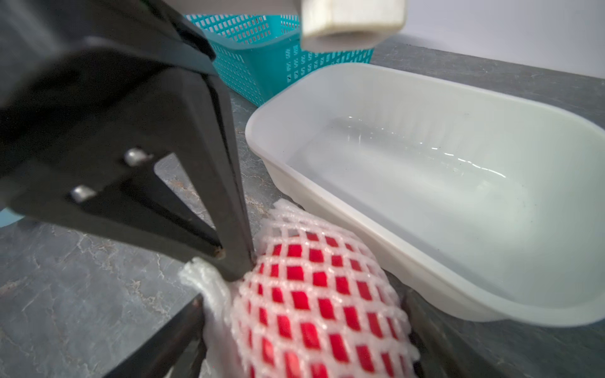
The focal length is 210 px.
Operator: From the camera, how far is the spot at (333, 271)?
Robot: Roughly 78mm
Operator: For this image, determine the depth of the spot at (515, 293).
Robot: Roughly 139mm
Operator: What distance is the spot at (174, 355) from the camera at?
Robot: Roughly 72mm
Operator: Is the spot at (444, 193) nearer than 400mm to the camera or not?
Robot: Yes
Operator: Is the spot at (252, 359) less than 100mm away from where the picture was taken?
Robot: Yes
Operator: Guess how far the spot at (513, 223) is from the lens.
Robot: Roughly 166mm
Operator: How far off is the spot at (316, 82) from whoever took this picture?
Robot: Roughly 242mm
